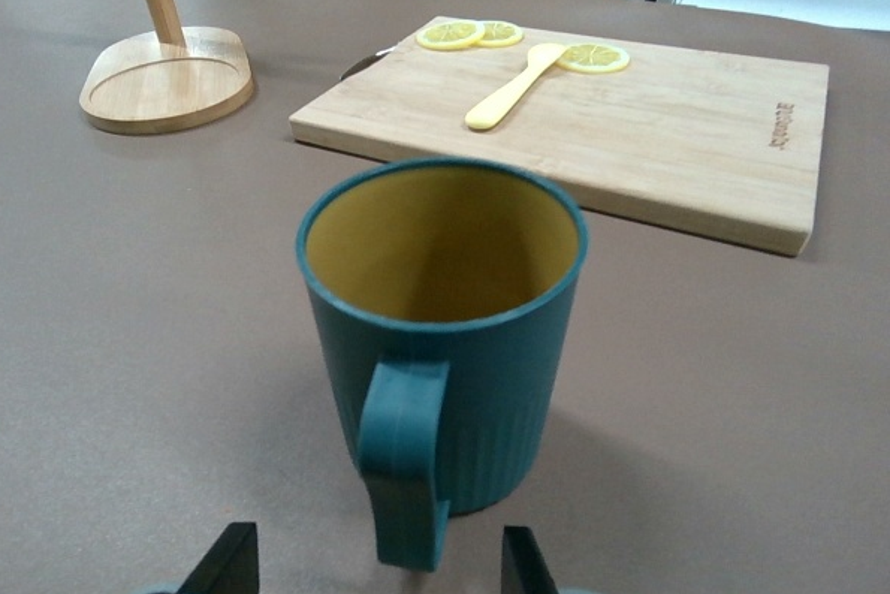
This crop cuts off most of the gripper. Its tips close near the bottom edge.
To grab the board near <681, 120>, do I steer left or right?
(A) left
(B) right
(B) right
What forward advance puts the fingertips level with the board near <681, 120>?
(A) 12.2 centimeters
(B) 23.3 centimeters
(B) 23.3 centimeters
